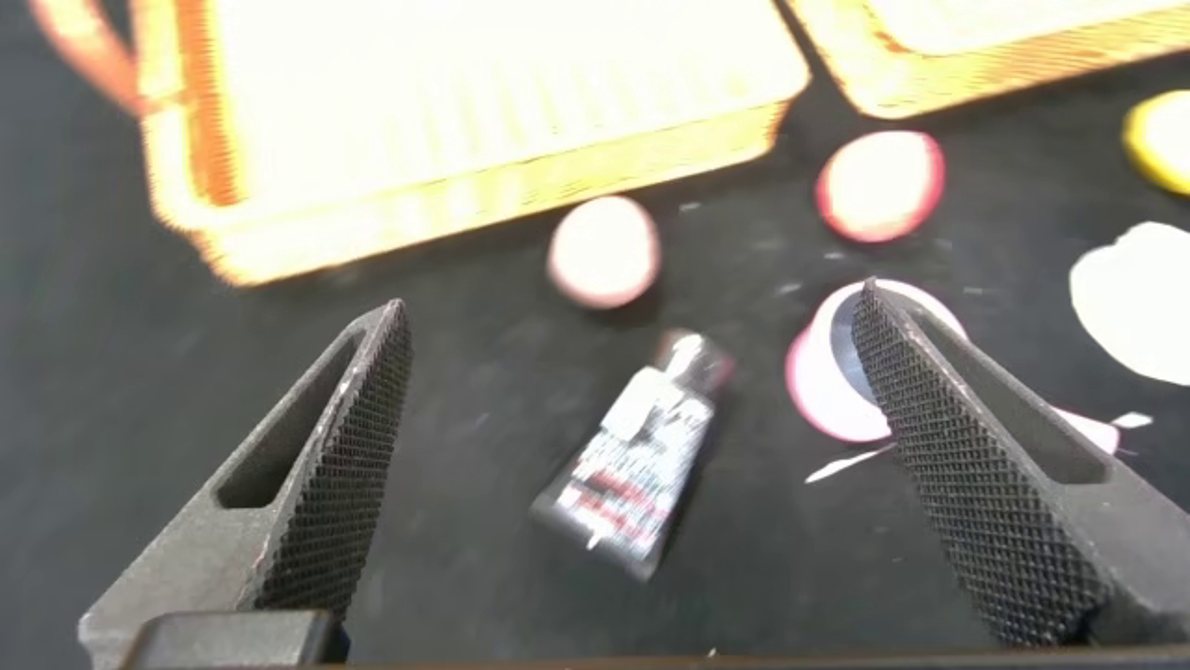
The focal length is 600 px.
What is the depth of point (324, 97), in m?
0.440
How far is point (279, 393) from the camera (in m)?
0.357
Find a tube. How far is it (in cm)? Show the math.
Pixel: (636, 464)
Endpoints: (586, 548), (714, 347)
Apparent size = sqrt((714 - 586)^2 + (548 - 347)^2) = 238 px
True size ≈ 13.2 cm
Depth = focal length * true size / apparent size = 600 * 13.2 / 238 = 33.3 cm
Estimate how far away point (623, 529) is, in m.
0.332
